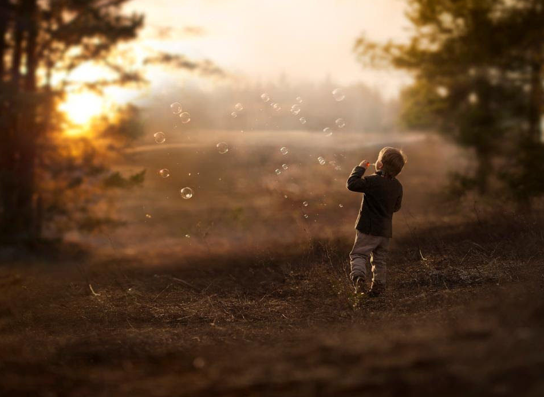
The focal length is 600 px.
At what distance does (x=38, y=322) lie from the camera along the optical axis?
25.4ft

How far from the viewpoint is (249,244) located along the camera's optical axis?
12399 millimetres

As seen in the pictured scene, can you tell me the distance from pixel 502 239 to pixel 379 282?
282 centimetres

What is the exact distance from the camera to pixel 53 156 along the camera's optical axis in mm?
18748

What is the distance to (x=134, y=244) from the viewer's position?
67.0ft

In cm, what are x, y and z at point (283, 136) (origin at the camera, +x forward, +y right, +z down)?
(1545, 30, -158)

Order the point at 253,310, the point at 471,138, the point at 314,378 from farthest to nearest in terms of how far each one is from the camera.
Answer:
the point at 471,138, the point at 253,310, the point at 314,378

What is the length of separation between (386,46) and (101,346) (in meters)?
15.5

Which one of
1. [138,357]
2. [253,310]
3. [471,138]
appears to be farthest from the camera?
[471,138]

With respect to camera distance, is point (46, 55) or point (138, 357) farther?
point (46, 55)

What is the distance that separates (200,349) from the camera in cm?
527

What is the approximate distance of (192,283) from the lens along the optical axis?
30.6 feet

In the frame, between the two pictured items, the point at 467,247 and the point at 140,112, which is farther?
the point at 140,112

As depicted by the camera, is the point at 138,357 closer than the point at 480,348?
No

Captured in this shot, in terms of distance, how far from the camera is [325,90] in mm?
17311

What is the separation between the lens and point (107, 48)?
18.3m

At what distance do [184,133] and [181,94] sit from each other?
3579mm

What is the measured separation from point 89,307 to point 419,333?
5286mm

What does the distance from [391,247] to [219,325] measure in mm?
4741

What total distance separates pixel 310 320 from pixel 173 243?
39.6ft

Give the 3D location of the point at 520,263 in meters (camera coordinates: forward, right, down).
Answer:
(7.71, 3.18, 0.83)

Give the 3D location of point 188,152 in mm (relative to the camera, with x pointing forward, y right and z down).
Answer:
(20428, -2815, -1567)

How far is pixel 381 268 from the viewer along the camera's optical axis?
7.49 m
